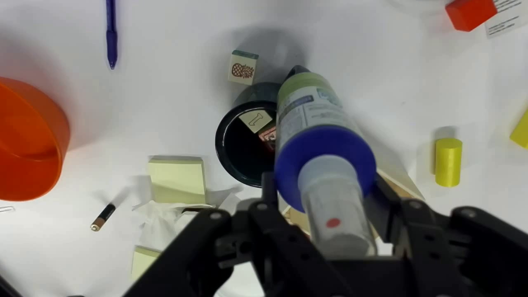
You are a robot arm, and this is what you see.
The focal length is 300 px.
Question: Where along the depth axis is the small pineapple-stamped block, counting from the camera?
Answer: approx. 34.4 cm

Question: the small pineapple-stamped block broader than 5 cm
Answer: no

